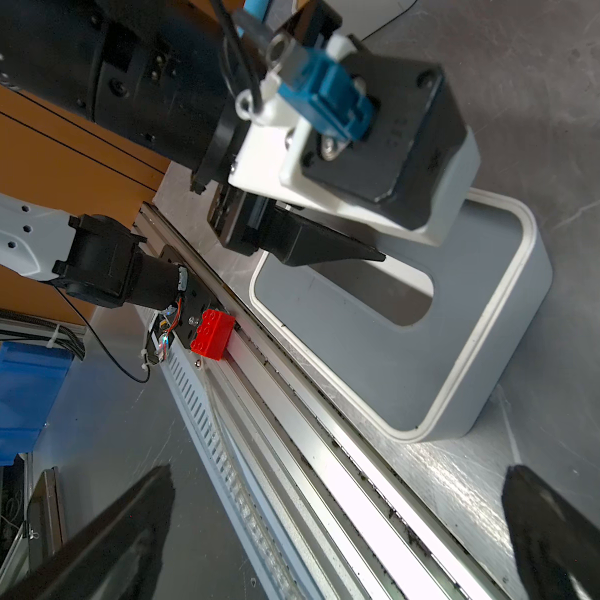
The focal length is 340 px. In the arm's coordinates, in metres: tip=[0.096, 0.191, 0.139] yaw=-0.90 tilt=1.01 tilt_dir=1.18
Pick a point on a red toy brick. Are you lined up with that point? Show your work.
Red toy brick: at (217, 323)
Where the gripper would land if lowered vertically: (484, 458)
Gap right in the image ≈ -0.261 m
Gap up in the image ≈ 0.115 m
Image right, in the arm's axes = (cos(yaw), sin(yaw)) = (cos(-0.90), sin(-0.90)) = (0.622, -0.783)
Image up, in the arm's axes = (-sin(yaw), cos(yaw)) = (0.783, 0.622)
Move = gap right × image right + gap up × image up = -0.261 × (0.622, -0.783) + 0.115 × (0.783, 0.622) = (-0.072, 0.276) m
New position = tip + move = (0.096, 0.191) + (-0.072, 0.276) = (0.024, 0.467) m
Length of the move = √((-0.072)² + 0.276²) = 0.285 m
Lined up (within 0.02 m)? 0.285 ≥ 0.02, so no
